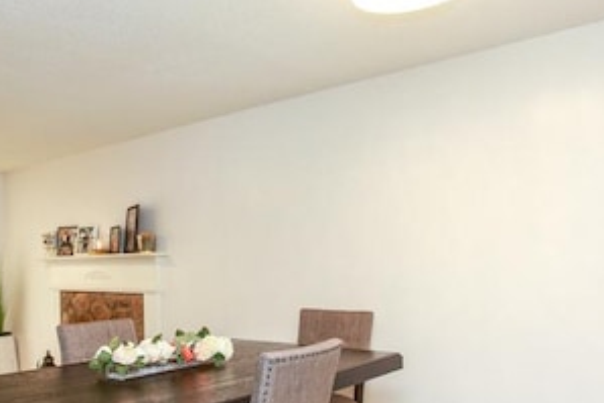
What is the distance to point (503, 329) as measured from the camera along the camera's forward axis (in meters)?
3.00

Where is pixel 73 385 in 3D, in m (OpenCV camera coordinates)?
(-0.84, 0.68, 1.99)

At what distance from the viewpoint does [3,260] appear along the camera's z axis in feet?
18.1

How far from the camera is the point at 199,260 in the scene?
4038mm

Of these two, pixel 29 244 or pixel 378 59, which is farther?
pixel 29 244

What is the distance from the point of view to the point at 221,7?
7.72ft

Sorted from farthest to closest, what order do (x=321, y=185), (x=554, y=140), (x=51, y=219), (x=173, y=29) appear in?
(x=51, y=219), (x=321, y=185), (x=554, y=140), (x=173, y=29)

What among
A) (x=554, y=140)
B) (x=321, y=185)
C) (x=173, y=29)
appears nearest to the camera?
(x=173, y=29)

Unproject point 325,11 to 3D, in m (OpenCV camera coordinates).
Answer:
(0.06, -0.74, 2.50)

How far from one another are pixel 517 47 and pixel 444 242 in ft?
3.12

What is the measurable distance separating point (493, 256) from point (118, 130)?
104 inches

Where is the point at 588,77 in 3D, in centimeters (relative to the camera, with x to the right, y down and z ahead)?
(118, -50, 292)

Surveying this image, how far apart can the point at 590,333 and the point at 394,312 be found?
2.84ft

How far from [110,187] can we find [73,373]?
8.60 feet

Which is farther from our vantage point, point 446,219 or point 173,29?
point 446,219

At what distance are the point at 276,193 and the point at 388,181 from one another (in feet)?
2.35

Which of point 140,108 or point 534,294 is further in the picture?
point 140,108

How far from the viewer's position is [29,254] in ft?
17.6

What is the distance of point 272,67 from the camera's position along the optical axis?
3.12 meters

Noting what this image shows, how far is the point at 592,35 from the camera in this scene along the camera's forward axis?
293cm

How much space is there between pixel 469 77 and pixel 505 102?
22 centimetres

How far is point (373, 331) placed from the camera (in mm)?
3287

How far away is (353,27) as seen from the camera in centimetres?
270
